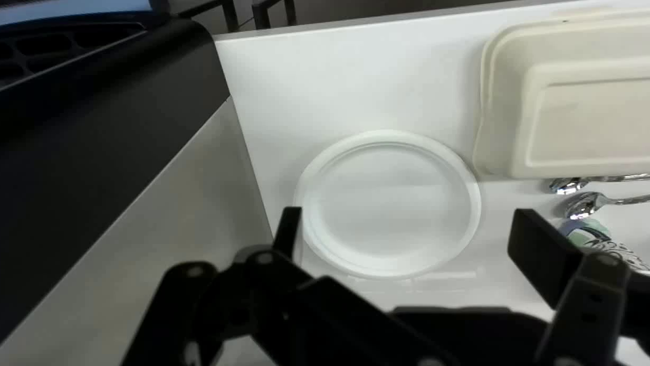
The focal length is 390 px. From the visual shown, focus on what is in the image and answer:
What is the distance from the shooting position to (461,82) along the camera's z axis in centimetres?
39.5

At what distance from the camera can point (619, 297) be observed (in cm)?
9.0

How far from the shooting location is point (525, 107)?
0.324 m

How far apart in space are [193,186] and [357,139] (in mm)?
181

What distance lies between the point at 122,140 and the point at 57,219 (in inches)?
2.60

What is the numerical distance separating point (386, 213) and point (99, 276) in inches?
12.88

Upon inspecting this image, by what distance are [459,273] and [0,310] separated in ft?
1.612

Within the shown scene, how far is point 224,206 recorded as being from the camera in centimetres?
39.7

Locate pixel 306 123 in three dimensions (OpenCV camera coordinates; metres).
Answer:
(-0.021, -0.066, 0.431)

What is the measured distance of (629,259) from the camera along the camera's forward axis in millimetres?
383

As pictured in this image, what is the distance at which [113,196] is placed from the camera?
24.4cm

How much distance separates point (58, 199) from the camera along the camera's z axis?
20.6cm

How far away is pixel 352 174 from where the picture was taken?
1.496 ft

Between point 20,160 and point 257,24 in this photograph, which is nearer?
point 20,160

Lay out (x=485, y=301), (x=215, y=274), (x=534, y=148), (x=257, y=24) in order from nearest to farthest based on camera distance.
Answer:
(x=215, y=274)
(x=534, y=148)
(x=257, y=24)
(x=485, y=301)

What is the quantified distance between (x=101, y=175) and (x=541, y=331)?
23.8 cm

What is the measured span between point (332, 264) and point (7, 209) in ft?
1.261

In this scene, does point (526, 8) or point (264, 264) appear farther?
point (526, 8)

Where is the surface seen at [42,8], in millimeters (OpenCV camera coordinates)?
(-287, -177, 399)

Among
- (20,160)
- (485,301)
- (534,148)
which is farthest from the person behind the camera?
(485,301)

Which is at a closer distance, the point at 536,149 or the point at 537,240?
the point at 537,240

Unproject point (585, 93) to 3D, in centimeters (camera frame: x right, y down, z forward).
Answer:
(21.5, -7.4, 31.4)

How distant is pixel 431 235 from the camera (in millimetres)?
488
